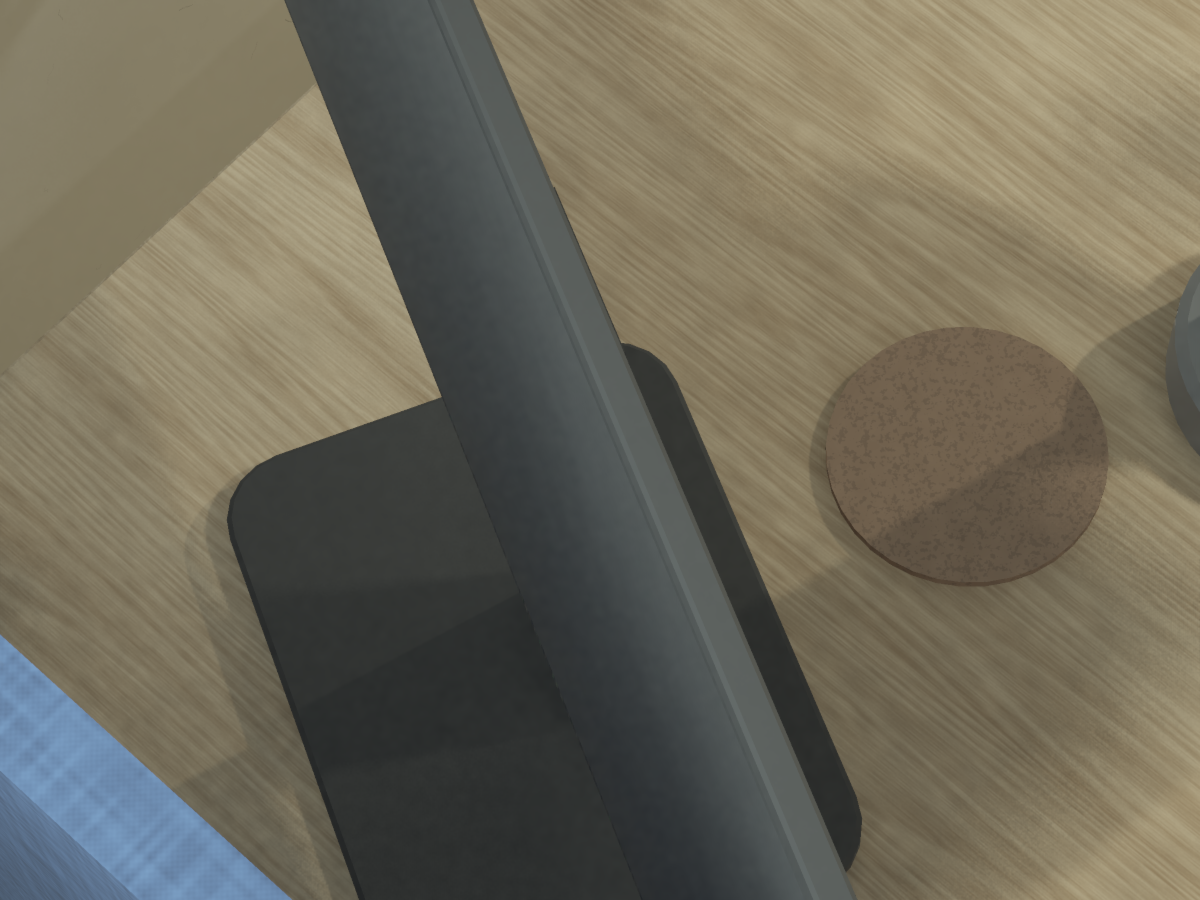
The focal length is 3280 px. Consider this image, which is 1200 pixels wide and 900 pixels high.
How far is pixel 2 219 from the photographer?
1337 mm

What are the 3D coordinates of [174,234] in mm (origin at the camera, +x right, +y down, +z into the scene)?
(-159, -81, 1224)

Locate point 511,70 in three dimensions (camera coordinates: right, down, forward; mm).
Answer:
(-34, -145, 1249)

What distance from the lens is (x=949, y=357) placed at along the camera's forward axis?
118.7 centimetres

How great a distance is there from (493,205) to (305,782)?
42.3 centimetres

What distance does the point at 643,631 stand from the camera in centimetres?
75.6

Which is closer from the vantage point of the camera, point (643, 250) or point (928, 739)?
point (928, 739)

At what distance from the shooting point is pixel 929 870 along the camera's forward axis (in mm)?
1111

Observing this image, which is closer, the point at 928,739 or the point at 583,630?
the point at 583,630

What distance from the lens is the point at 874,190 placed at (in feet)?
4.009

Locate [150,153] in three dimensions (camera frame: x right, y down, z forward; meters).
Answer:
(-0.192, -0.126, 1.398)

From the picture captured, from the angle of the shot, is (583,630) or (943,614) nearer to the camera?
(583,630)

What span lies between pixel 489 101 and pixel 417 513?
45.8 cm

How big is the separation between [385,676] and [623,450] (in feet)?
1.532

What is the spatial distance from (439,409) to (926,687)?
201 millimetres

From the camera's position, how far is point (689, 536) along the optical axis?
672 millimetres

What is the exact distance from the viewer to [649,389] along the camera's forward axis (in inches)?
46.43

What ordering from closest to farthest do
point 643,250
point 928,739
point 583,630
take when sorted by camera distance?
point 583,630 < point 928,739 < point 643,250

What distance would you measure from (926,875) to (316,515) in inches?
9.81

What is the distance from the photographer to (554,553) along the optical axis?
894mm

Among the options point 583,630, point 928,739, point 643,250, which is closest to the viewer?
point 583,630

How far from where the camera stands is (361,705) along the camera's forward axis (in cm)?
113.2

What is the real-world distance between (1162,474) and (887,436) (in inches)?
3.89
